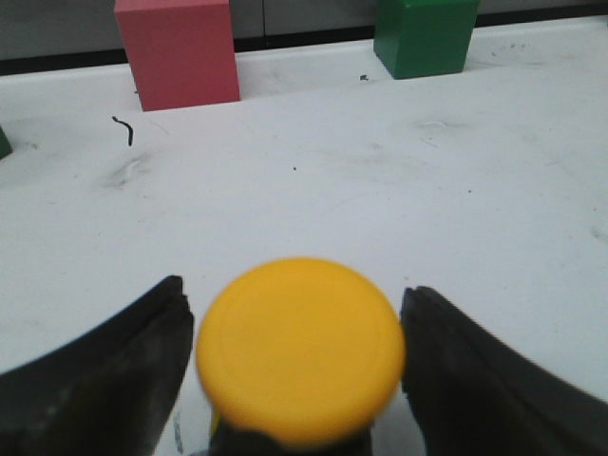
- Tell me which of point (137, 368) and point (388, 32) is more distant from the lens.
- Point (388, 32)
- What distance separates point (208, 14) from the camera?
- Around 25.1 cm
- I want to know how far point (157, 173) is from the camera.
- Around 23.8 cm
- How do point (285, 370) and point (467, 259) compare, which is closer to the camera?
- Point (285, 370)
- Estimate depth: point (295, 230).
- Around 20.8 cm
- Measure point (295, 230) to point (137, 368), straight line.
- Around 12.7 cm
